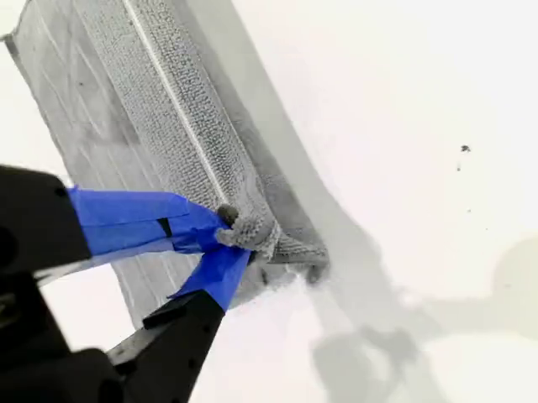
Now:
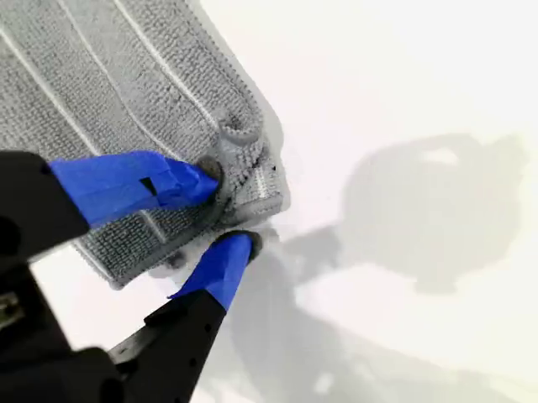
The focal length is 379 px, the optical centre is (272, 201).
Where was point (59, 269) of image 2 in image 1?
[91, 320]
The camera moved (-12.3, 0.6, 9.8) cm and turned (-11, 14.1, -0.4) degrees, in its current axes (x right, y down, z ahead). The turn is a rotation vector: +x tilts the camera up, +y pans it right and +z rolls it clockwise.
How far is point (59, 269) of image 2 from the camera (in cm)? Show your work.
Match in image 1: (91, 320)
Lens distortion: small
With the camera's turn undone = (91, 320) rotated by (11, -14.1, 0.4) degrees = (-31, 255)
Shift in x = -31 - 59 = -90 px
Pixels from centre = -31 - 272 = -303 px
Depth = (focal length * move right - pixels from centre * move ahead) / shift = (379 * (-12.3) - (-303) * 9.8) / (-90) = (-4661.7 - (-2969.4)) / (-90) = -1692.3 / (-90) = 18.8 cm
